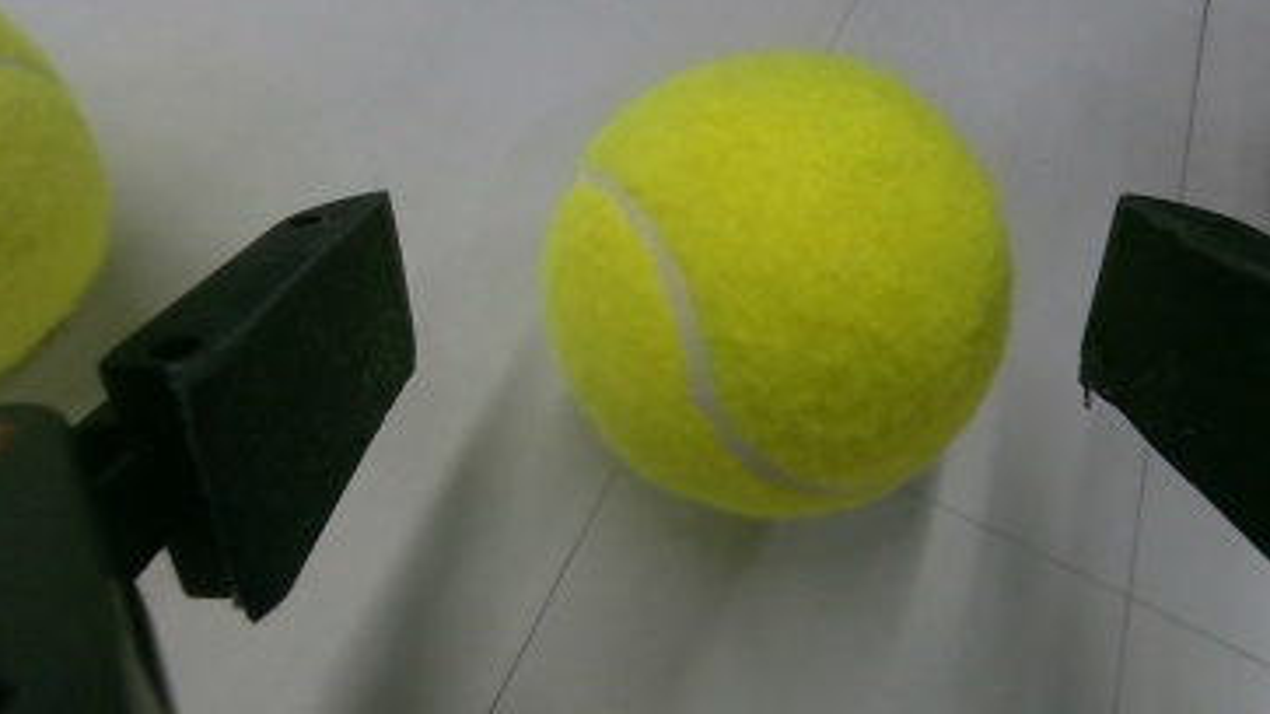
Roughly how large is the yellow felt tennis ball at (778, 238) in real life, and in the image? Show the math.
Physical size ≈ 6.0 cm
Edge pixels: (778, 54), (778, 516)
Apparent size = 516 − 54 = 462 px
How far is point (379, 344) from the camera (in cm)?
8.6
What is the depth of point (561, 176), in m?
0.159
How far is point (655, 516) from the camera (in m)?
0.127
